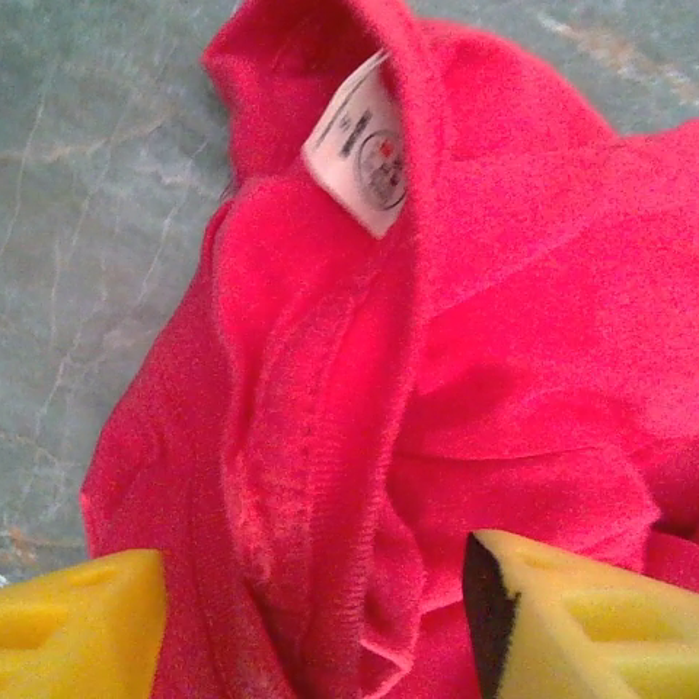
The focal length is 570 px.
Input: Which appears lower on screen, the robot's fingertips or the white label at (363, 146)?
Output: the robot's fingertips
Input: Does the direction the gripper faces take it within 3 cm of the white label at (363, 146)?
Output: nope
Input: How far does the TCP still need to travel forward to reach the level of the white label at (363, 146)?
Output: 5.3 cm
